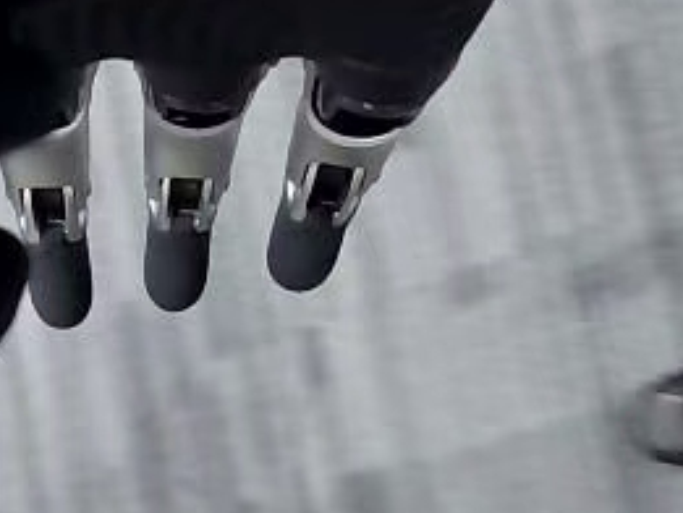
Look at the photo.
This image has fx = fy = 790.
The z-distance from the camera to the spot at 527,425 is 23 in.
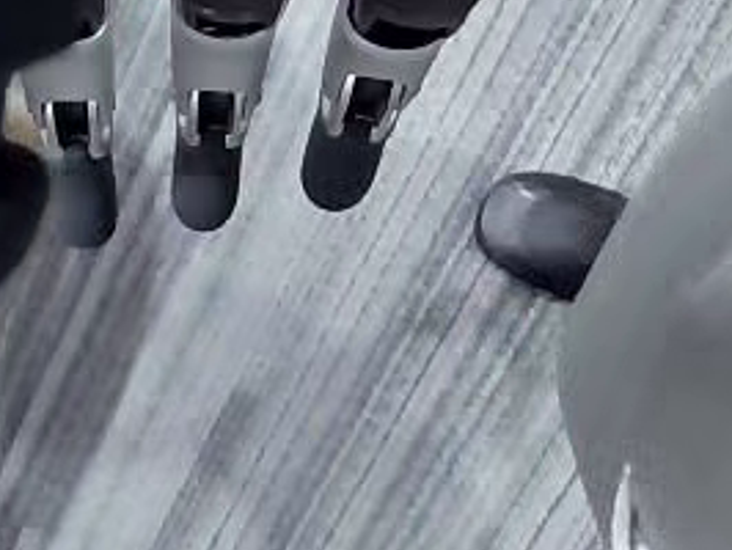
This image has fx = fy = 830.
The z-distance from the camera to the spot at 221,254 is 24 in.
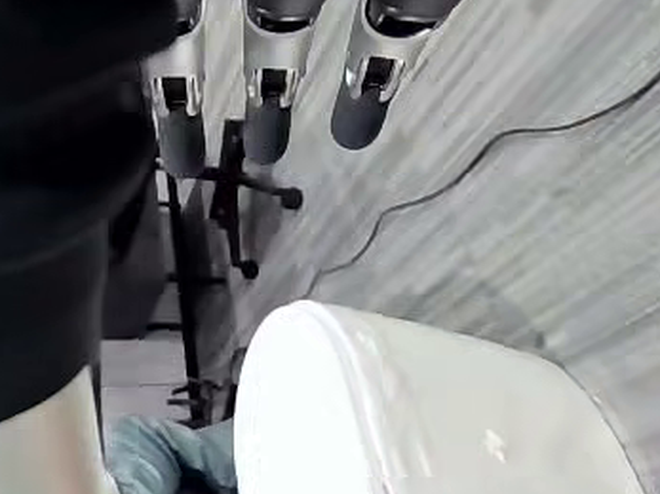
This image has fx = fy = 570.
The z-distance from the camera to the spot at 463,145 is 41 in.
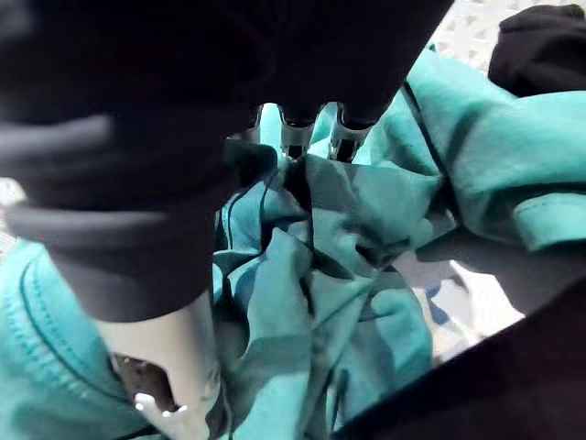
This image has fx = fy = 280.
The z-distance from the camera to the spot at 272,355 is 4 in.
